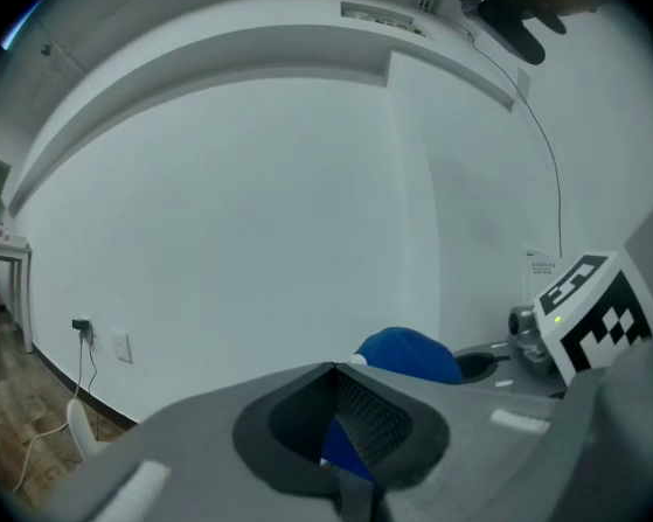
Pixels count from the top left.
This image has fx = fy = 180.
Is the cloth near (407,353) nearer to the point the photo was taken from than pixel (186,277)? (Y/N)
Y.

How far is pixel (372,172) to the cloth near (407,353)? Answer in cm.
45.4 cm.

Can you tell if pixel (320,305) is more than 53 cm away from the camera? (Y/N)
N.

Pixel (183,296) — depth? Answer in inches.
14.3 in.

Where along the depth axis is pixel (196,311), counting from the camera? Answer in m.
0.360 m.

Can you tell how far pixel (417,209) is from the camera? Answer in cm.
39.2 cm.

